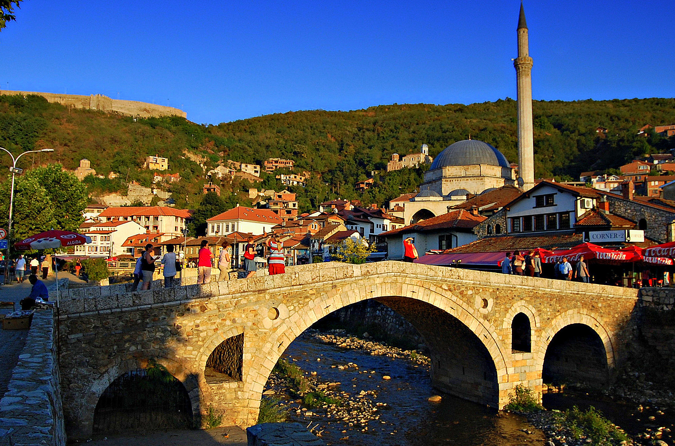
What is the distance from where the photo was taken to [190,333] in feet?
33.0

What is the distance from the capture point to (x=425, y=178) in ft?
169

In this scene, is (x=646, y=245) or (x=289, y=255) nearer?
(x=646, y=245)

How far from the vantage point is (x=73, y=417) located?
9062 mm

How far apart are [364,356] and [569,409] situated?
8564 millimetres

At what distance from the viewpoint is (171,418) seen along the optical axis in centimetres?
1059

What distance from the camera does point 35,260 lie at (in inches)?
928

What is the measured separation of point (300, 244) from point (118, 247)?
85.5 ft

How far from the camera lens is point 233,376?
10.9m

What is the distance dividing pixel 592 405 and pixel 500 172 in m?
35.5

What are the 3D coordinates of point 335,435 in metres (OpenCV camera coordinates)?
(-0.05, 5.27, 11.96)

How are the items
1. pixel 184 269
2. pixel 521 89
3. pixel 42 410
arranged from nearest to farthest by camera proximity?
pixel 42 410
pixel 184 269
pixel 521 89

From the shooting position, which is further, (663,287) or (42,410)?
(663,287)

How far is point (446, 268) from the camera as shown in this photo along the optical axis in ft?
43.1

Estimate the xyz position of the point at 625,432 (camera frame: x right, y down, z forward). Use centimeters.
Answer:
(725, 527, 1215)

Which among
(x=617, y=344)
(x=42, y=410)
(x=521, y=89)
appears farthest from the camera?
(x=521, y=89)

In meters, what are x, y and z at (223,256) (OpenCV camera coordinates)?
(-2.94, 0.86, 12.53)

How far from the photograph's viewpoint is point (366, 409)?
13.9 meters

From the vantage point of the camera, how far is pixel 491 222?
26.3 meters

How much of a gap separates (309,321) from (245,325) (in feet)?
5.04

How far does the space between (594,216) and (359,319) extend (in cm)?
1272

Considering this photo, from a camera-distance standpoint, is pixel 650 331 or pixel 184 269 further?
pixel 184 269

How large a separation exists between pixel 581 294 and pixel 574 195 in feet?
26.1
